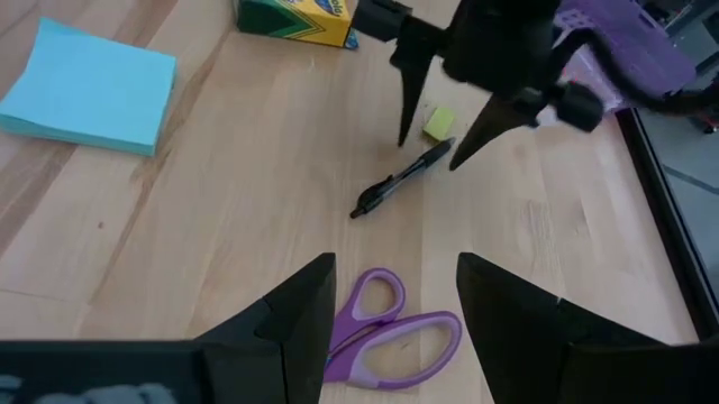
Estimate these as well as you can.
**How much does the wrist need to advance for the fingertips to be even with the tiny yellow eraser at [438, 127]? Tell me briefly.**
About 9.9 in.

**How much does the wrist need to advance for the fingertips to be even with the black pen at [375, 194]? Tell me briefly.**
About 6.6 in.

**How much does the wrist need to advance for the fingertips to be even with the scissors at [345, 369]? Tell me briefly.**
About 2.7 in.

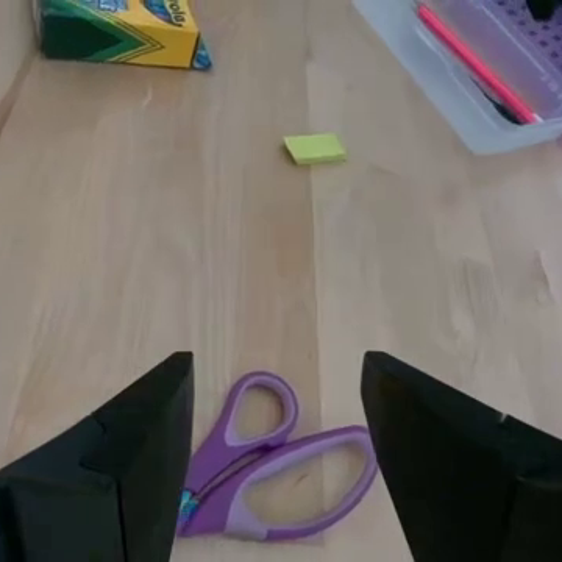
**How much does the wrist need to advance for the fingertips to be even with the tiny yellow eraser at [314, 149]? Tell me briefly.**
About 10.3 in.

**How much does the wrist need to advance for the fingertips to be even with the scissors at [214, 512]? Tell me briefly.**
About 2.7 in.

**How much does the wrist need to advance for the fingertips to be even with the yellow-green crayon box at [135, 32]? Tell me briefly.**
About 10.1 in.

